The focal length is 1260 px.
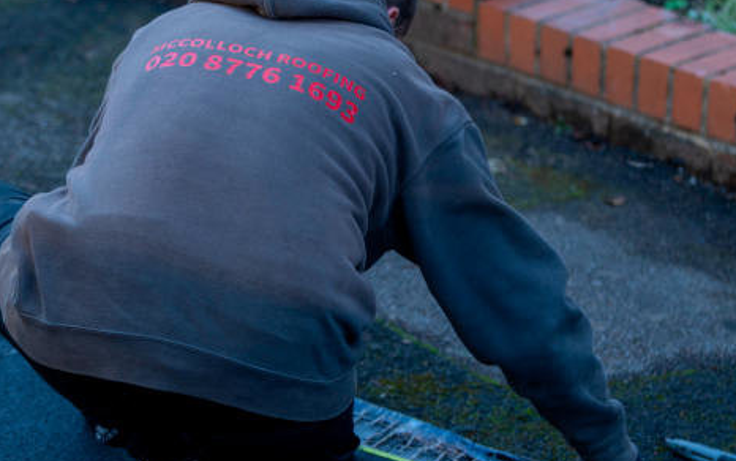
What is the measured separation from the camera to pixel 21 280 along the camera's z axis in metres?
2.12

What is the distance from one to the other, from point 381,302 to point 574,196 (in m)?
0.83

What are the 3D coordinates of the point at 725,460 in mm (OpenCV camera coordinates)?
(760, 489, 2730)

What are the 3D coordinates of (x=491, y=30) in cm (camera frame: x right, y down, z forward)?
(42, -68, 431)

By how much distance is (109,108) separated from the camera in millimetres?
2138

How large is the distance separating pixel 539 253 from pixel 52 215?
2.70ft

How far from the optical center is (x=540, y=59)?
4234 mm

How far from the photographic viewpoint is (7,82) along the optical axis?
455cm

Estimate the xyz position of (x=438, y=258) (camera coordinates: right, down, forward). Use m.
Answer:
(0.12, 0.05, 2.15)

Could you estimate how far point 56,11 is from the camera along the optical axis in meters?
5.21

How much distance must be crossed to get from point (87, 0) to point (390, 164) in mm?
3558

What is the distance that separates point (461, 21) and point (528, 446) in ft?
6.37

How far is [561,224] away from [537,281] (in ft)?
5.25

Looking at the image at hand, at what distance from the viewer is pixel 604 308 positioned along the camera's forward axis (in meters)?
3.34

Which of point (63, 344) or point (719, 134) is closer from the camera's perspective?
point (63, 344)

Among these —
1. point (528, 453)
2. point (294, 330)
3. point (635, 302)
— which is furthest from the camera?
point (635, 302)

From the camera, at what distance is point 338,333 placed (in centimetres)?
205

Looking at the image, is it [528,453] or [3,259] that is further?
[528,453]

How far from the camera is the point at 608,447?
2245 mm

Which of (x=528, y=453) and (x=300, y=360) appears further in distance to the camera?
(x=528, y=453)

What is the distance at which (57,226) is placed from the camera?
6.62 ft

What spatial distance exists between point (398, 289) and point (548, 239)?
0.50 m

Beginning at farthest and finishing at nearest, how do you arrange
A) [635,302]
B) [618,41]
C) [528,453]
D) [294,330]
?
[618,41]
[635,302]
[528,453]
[294,330]
